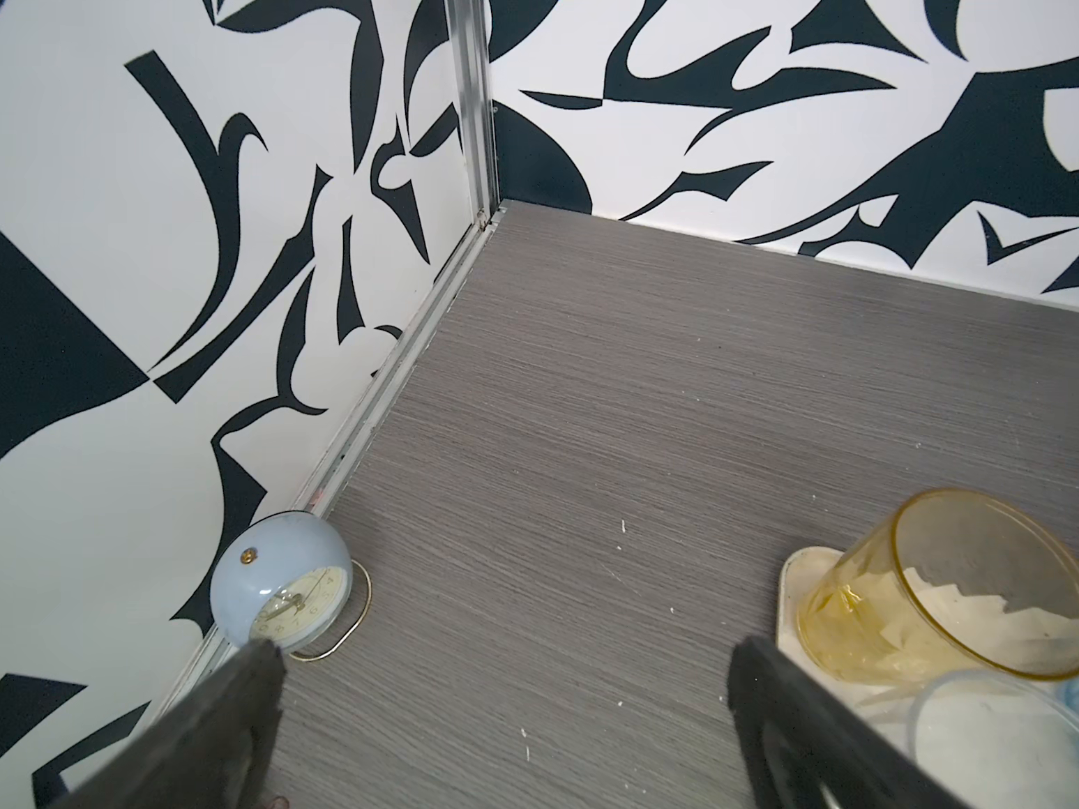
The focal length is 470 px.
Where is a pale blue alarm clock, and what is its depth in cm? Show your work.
Pixel: (282, 577)
Endpoints: (246, 530), (315, 637)
Size in pixels = √((315 − 246)² + (637 − 530)²) = 127 px
Actual size ≈ 8.4 cm
Distance from the camera = focal length × actual size ÷ size in pixels = 470 × 8.4 ÷ 127 = 31.1 cm
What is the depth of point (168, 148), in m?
0.271
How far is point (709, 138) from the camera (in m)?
0.506
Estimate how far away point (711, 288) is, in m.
0.525
